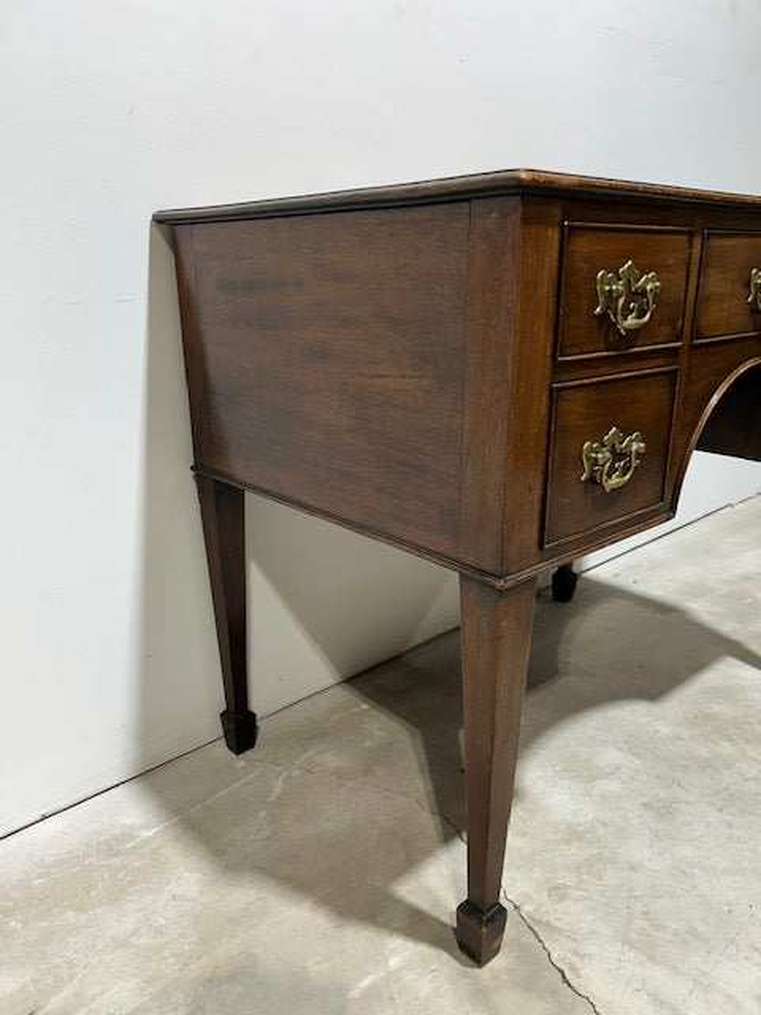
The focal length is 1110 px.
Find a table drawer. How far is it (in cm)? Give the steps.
Pixel: (608, 452)
Endpoints: (558, 541), (650, 371)
Apparent size = sqrt((650 - 558)^2 + (541 - 371)^2) = 193 px
Real size ≈ 18.0 cm
Depth = focal length * real size / apparent size = 1110 * 18.0 / 193 = 103.5 cm
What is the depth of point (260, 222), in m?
1.129
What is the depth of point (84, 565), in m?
1.319
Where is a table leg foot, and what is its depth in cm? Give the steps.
Pixel: (481, 931)
Endpoints: (476, 906), (481, 965)
Apparent size = sqrt((481 - 476)^2 + (965 - 906)^2) = 59 px
Real size ≈ 5.9 cm
Depth = focal length * real size / apparent size = 1110 * 5.9 / 59 = 111.0 cm
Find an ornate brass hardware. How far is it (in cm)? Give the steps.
Pixel: (620, 297)
Endpoints: (627, 332), (628, 260)
Apparent size = sqrt((628 - 627)^2 + (332 - 260)^2) = 72 px
Real size ≈ 6.4 cm
Depth = focal length * real size / apparent size = 1110 * 6.4 / 72 = 98.7 cm
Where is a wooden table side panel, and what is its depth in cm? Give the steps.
Pixel: (340, 362)
Endpoints: (298, 219), (393, 536)
Apparent size = sqrt((393 - 298)^2 + (536 - 219)^2) = 331 px
Real size ≈ 32.1 cm
Depth = focal length * real size / apparent size = 1110 * 32.1 / 331 = 107.6 cm
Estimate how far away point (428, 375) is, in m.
0.994
